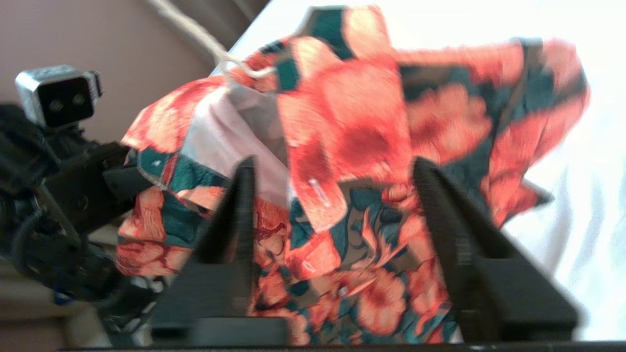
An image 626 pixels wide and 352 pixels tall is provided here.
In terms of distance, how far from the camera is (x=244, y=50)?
841 mm

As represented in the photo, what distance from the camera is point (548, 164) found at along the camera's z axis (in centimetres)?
41.6

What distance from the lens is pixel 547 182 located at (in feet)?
1.36

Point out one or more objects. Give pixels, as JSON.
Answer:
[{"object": "shirt", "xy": [371, 122]}]

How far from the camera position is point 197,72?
4.861ft
